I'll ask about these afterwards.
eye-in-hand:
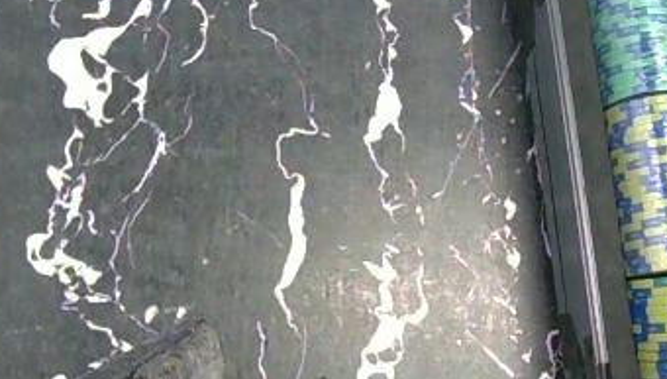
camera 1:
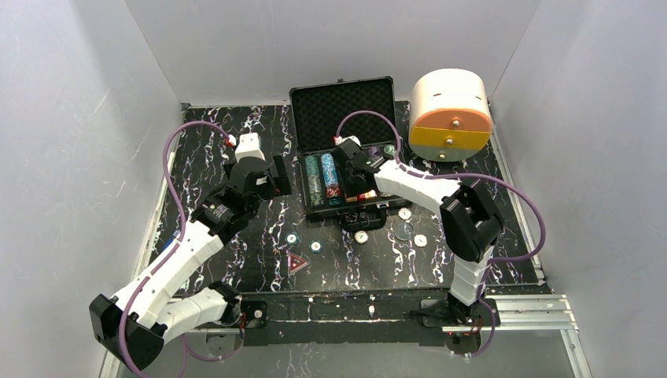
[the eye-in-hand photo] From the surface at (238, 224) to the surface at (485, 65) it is 12.9 cm.
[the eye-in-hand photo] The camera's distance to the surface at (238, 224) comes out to 36.0 cm.
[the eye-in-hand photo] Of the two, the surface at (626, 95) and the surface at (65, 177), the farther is the surface at (65, 177).
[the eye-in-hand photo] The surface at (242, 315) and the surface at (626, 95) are 17.5 cm apart.
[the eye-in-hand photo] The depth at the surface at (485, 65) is 37.8 cm.
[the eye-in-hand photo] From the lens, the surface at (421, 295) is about 35.4 cm away.
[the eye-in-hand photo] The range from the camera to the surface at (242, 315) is 35.1 cm.
